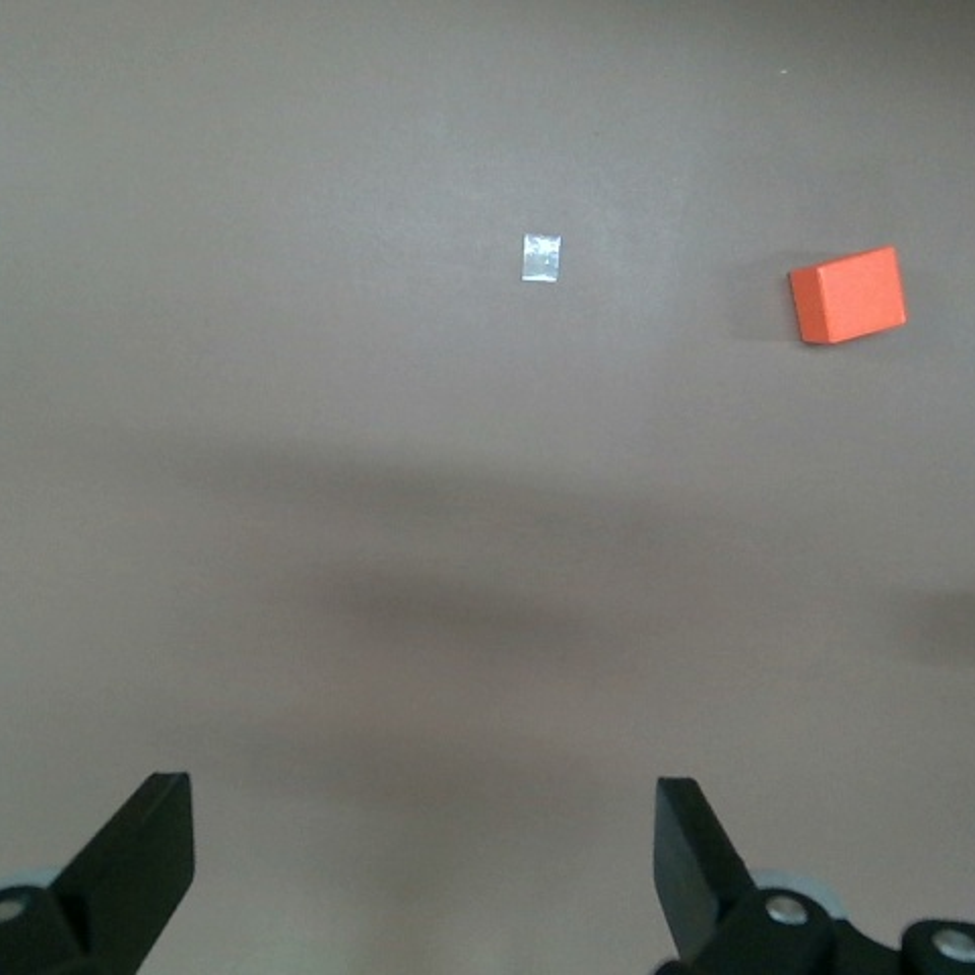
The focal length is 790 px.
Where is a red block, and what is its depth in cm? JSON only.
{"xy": [846, 295], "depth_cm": 49.1}
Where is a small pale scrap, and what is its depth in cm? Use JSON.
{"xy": [539, 244], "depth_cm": 53.0}
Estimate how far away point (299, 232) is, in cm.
53.1
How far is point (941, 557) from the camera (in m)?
0.572
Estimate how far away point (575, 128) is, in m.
0.514
